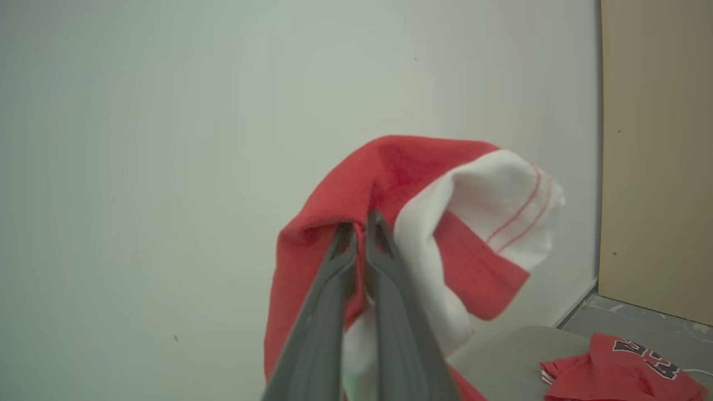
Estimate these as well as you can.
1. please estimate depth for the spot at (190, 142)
0.359 m
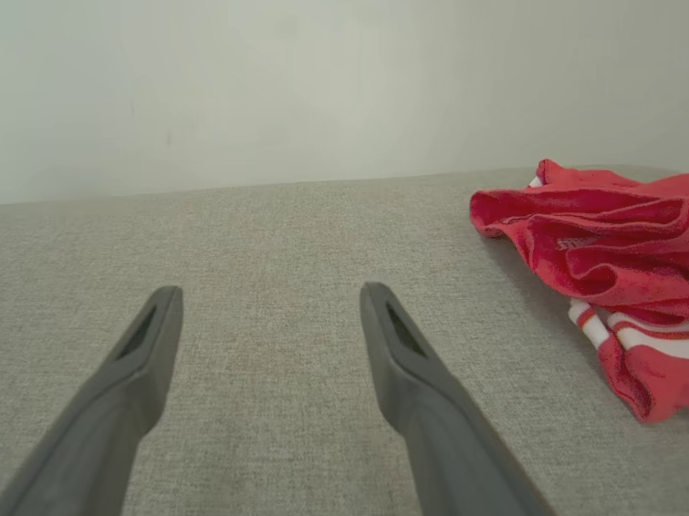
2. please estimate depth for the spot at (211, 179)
0.520 m
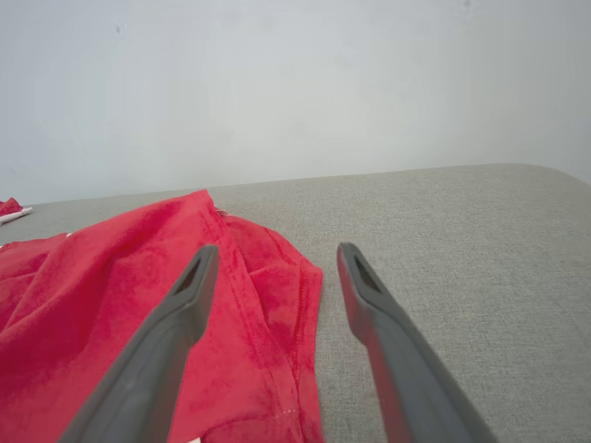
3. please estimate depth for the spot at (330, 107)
0.563 m
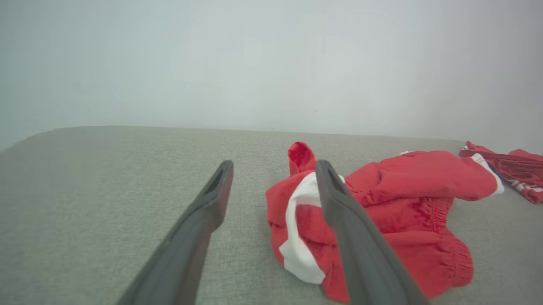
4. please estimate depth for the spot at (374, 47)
0.522 m
